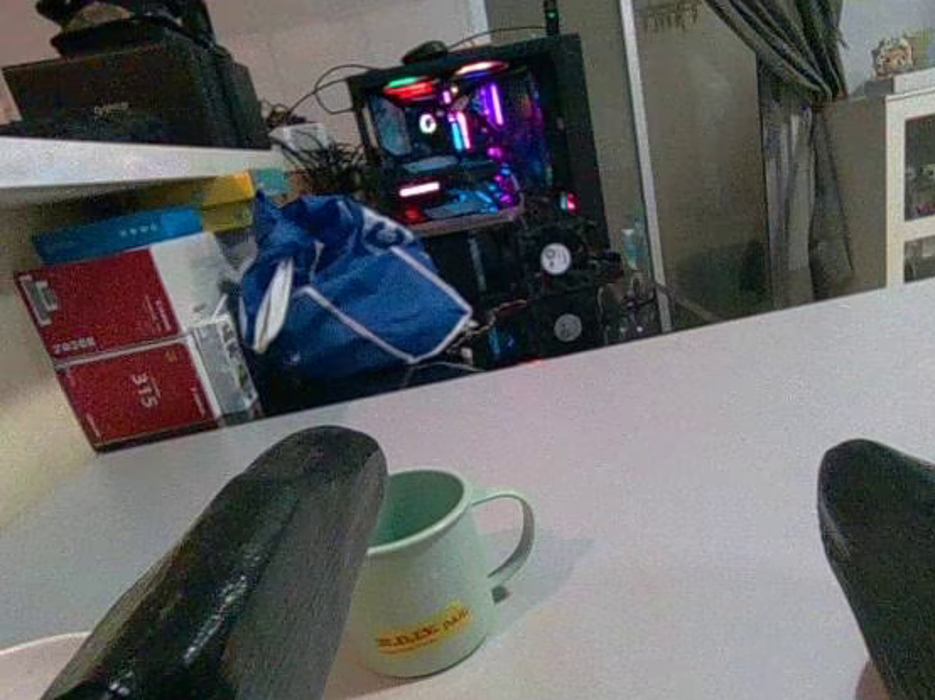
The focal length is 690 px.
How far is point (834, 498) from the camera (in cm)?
9.4
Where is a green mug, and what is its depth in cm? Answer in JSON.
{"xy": [422, 614], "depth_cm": 32.1}
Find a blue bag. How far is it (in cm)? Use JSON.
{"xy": [343, 294], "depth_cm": 82.6}
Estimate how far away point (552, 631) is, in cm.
34.4
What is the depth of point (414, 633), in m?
0.322
